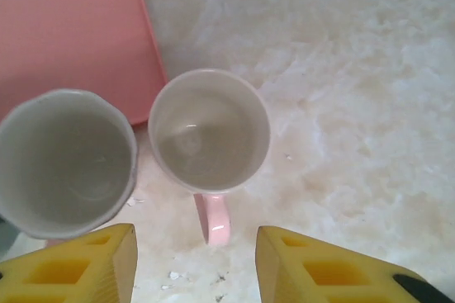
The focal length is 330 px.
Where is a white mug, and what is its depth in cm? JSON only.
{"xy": [61, 168], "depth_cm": 25.5}
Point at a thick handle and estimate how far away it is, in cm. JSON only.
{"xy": [213, 214], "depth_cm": 20.5}
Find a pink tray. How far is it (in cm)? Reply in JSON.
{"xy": [66, 25], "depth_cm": 31.6}
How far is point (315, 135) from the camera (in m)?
0.32
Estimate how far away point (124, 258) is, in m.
0.08
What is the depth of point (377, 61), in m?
0.35
